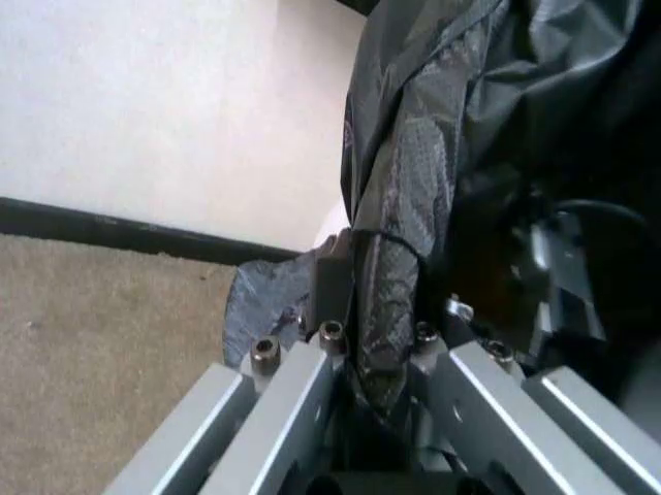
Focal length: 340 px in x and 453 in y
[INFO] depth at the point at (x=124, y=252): 0.580m
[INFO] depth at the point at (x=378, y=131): 0.114m
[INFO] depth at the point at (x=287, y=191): 0.575m
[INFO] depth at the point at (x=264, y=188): 0.564m
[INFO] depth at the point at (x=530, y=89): 0.116m
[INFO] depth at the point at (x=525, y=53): 0.114m
